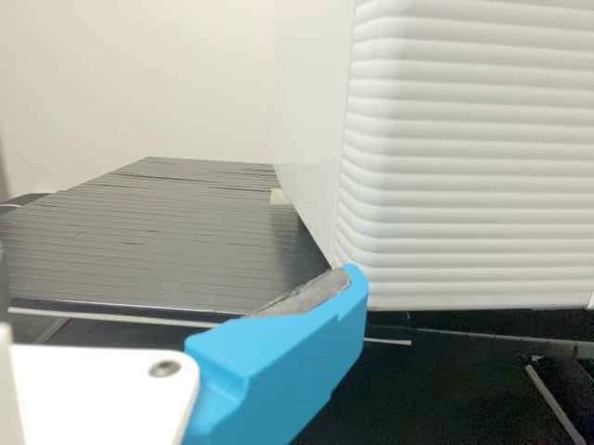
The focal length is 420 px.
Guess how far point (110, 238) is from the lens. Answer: About 16.2in.
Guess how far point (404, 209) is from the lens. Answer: About 7.6in.
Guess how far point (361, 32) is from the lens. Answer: About 7.4in.
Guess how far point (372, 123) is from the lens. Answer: About 7.3in.
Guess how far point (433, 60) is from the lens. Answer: About 6.8in.
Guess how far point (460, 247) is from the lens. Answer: About 7.9in.
